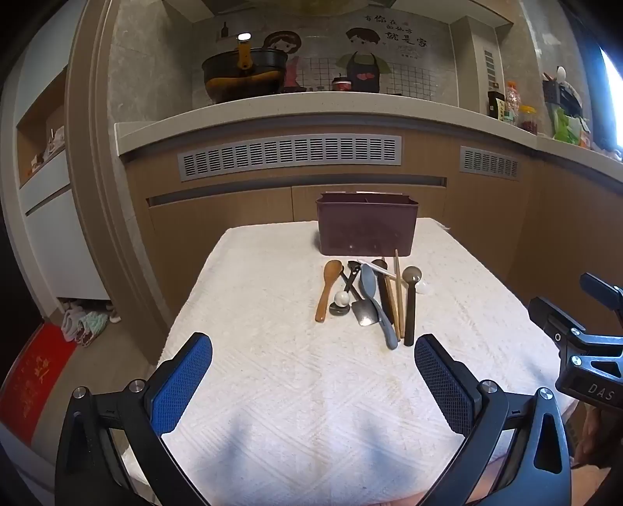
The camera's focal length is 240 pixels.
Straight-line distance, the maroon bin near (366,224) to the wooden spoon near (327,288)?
141 mm
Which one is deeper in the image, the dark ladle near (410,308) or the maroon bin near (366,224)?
the maroon bin
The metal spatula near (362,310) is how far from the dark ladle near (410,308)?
66 mm
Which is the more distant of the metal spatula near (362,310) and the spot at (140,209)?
the spot at (140,209)
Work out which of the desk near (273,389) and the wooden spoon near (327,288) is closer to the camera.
the desk
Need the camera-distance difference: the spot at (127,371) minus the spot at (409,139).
216 mm
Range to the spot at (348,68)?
834 mm
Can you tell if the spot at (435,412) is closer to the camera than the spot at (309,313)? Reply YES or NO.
YES
